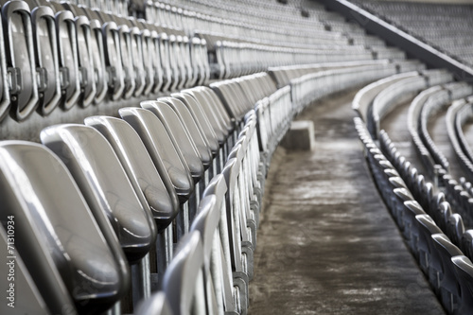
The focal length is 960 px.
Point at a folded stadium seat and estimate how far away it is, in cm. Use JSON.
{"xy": [108, 194], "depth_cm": 245.6}
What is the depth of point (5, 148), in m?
2.316
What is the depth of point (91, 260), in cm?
234.1
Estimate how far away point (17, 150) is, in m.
2.324
